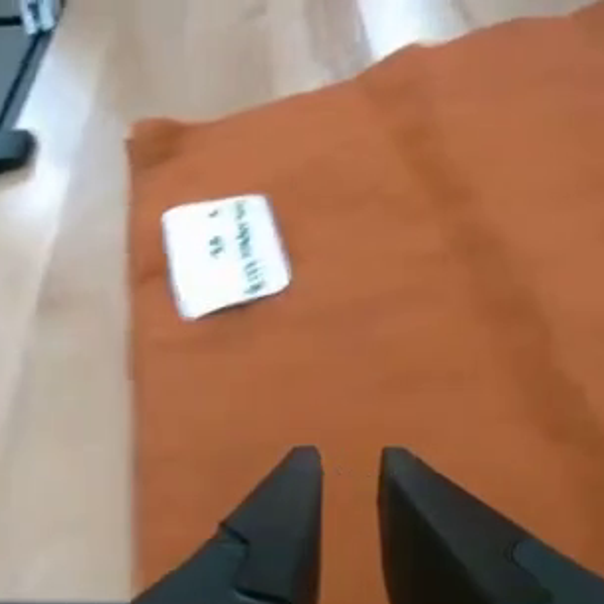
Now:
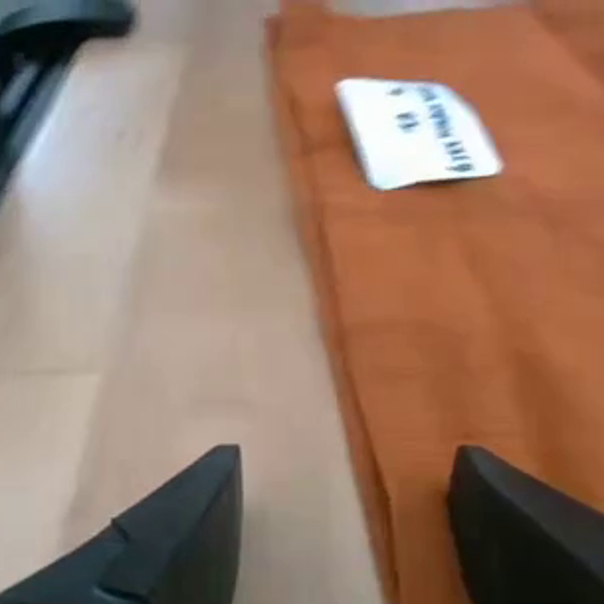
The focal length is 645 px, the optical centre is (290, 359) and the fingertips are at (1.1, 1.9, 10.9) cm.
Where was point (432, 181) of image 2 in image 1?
[230, 305]
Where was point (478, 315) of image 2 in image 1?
[254, 437]
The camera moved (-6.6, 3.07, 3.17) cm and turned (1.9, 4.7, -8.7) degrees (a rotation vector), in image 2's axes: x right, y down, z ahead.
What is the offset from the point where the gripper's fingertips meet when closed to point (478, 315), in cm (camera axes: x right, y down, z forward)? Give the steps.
Same point in image 1: (254, 437)
Lens distortion: small
With the camera's turn undone = (254, 437) rotated by (-1.9, -4.7, 8.7) degrees = (187, 449)
Shift in x = 187 - 478 = -291 px
Pixels from centre = 187 - 290 = -103 px
Depth = (focal length * move right - pixels from centre * move ahead) / shift = (645 * (-6.6) - (-103) * 3.17) / (-291) = (-4257 - (-326.51)) / (-291) = -3930.49 / (-291) = 13.5 cm
Right of the camera = (x - centre x) * depth / focal length = (478 - 290) * 13.5 / 645 = 3.9 cm
Down from the camera = (y - centre y) * depth / focal length = (315 - 359) * 13.5 / 645 = -0.9 cm
From the fingertips = (right, down, depth) - fingertips = (3.9, -0.9, 13.5) - (1.1, 1.9, 10.9) = (2.8, -2.8, 2.6) cm
Is that point where the fingertips would close? no
